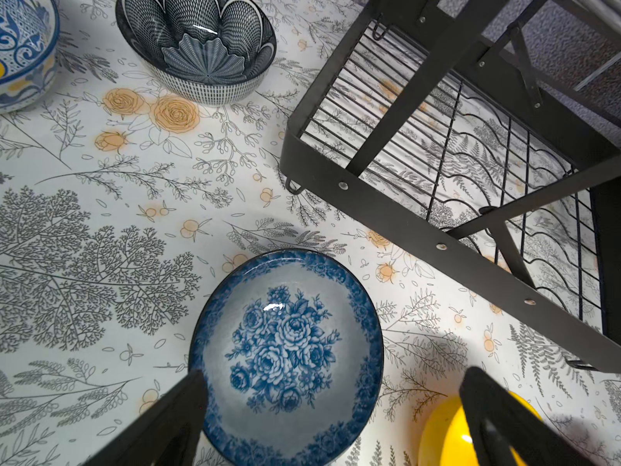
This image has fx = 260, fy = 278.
Of the blue floral bowl at (x=287, y=342) and the blue-and-white floral bowl at (x=205, y=44), which is nearer to your fingertips?
The blue floral bowl
How far ahead along the tool axis is the yellow bowl at (x=445, y=447) from the TCP? No need to be exact. Spell it out.
Three centimetres
Horizontal and vertical move so the jaws point at the yellow bowl at (x=445, y=447)? No need to be exact. Spell it out.
Right: seven centimetres / down: eleven centimetres
